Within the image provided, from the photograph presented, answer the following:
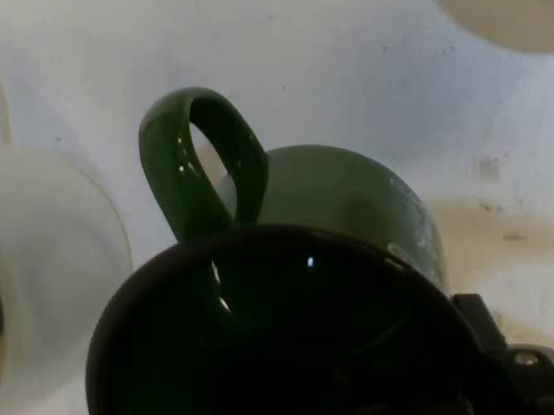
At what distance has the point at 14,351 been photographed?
0.221m

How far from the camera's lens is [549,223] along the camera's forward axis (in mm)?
260

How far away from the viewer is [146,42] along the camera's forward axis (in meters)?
0.289

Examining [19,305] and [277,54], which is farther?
[277,54]

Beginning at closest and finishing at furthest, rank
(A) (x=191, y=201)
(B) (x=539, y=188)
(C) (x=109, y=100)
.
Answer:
1. (A) (x=191, y=201)
2. (B) (x=539, y=188)
3. (C) (x=109, y=100)

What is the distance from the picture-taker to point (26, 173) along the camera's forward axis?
258 millimetres

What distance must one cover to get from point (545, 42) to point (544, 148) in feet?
0.119

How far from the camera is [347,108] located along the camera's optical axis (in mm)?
273

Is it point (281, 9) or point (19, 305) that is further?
point (281, 9)

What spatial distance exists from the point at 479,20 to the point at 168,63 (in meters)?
0.115

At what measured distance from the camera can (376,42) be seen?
27.0 centimetres

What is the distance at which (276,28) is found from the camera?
27.7 cm

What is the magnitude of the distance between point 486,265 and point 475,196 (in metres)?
0.025

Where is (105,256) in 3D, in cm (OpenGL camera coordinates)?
(-6.2, -1.8, -28.1)

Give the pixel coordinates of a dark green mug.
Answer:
[276,371]

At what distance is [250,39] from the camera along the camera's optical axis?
28.0 cm

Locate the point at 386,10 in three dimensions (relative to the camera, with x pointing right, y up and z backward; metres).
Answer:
(0.039, 0.070, -0.268)

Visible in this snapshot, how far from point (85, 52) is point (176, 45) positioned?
0.119 feet
